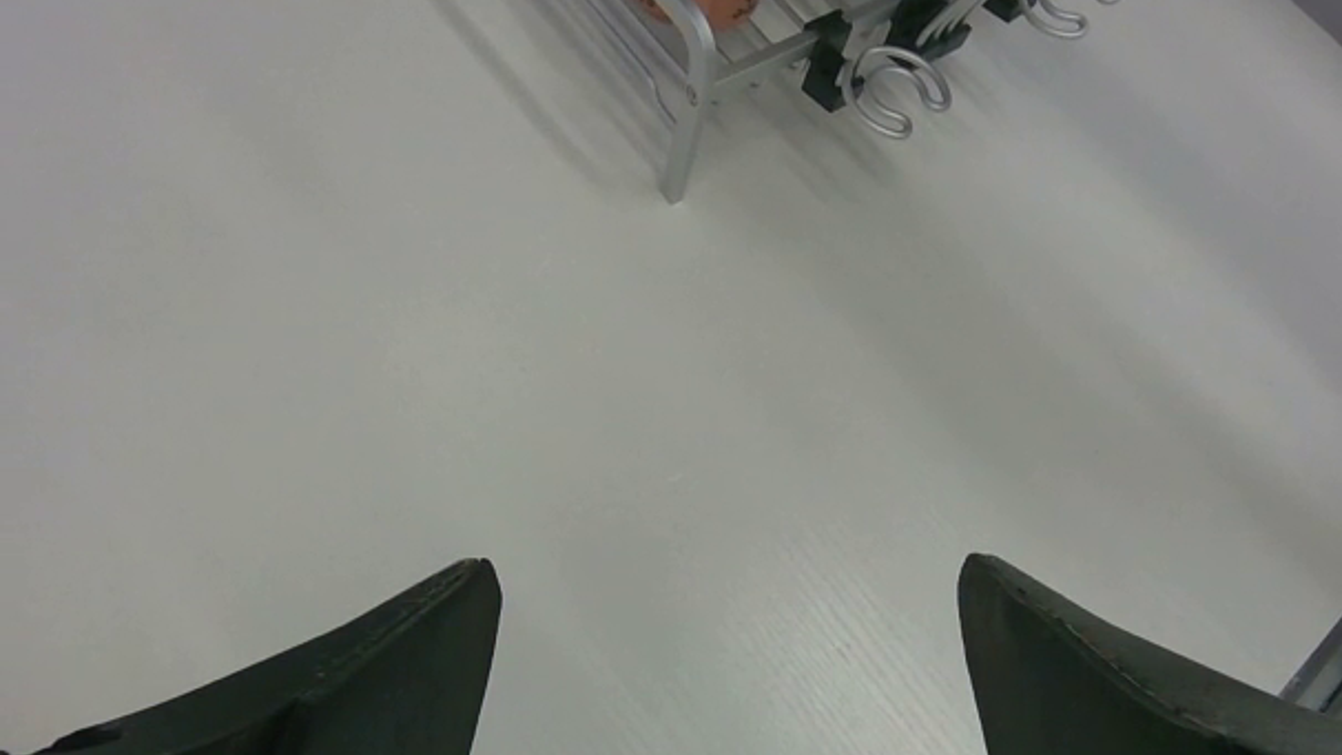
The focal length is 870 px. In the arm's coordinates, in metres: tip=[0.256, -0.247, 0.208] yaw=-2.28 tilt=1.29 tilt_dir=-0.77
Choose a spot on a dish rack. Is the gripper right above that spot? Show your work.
Dish rack: pixel (864, 29)
Where the gripper would land: (633, 723)
Error right in the image ≈ 0.084 m
Error up in the image ≈ 0.291 m
Image right, in the arm's axes = (cos(yaw), sin(yaw)) = (cos(-2.28), sin(-2.28)) = (-0.651, -0.759)
Image up, in the arm's axes = (-sin(yaw), cos(yaw)) = (0.759, -0.651)
Move = error right × image right + error up × image up = 0.084 × (-0.651, -0.759) + 0.291 × (0.759, -0.651) = (0.166, -0.253) m
New position = tip + move = (0.256, -0.247) + (0.166, -0.253) = (0.422, -0.500) m
Distance to move = √(0.166² + (-0.253)²) = 0.303 m
Lined up (within 0.02 m)? 0.303 ≥ 0.02, so no
